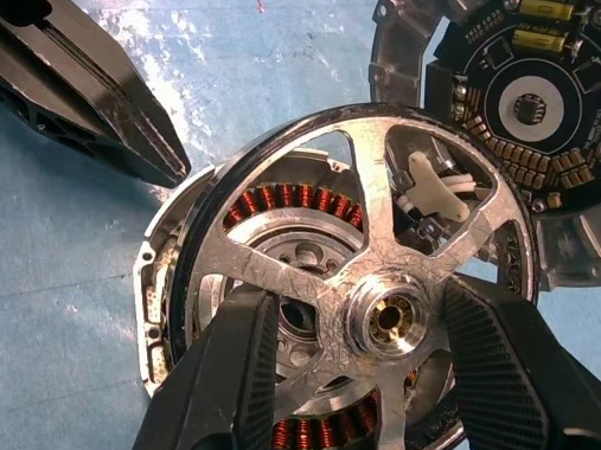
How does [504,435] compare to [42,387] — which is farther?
[42,387]

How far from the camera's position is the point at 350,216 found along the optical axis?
14.2 centimetres

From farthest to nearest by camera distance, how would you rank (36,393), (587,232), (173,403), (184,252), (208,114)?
1. (208,114)
2. (36,393)
3. (587,232)
4. (184,252)
5. (173,403)

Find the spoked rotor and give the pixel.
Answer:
[291, 264]

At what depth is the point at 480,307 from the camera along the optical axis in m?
0.080

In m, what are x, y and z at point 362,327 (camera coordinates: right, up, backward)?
(0.012, -0.020, -0.090)

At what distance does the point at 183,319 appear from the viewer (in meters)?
0.088

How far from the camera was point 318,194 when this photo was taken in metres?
0.143

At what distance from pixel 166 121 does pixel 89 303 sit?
63mm

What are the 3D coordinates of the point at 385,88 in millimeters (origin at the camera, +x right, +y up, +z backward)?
(24, 39, -133)

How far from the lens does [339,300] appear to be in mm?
91

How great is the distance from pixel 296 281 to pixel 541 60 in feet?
0.249

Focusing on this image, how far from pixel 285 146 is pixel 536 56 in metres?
0.064

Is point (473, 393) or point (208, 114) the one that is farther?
point (208, 114)

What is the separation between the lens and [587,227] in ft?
0.360

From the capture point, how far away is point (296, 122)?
0.090 m

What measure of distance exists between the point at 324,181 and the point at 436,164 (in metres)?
0.035

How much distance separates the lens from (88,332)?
144 millimetres
